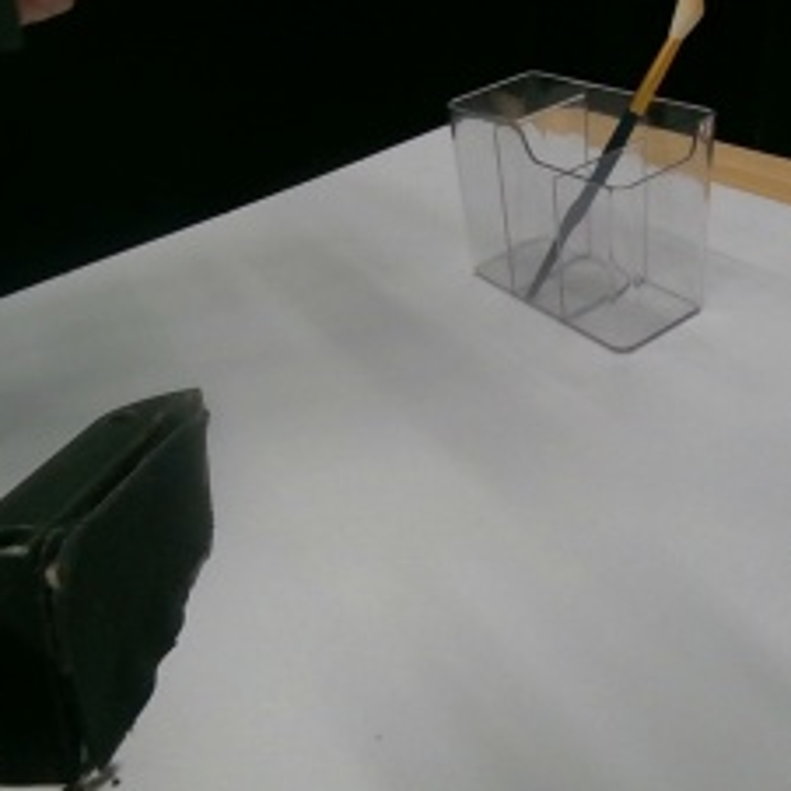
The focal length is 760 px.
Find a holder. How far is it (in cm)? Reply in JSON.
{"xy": [589, 215], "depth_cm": 33.6}
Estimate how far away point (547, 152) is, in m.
0.404
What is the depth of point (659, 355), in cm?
36.3
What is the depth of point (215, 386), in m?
0.403
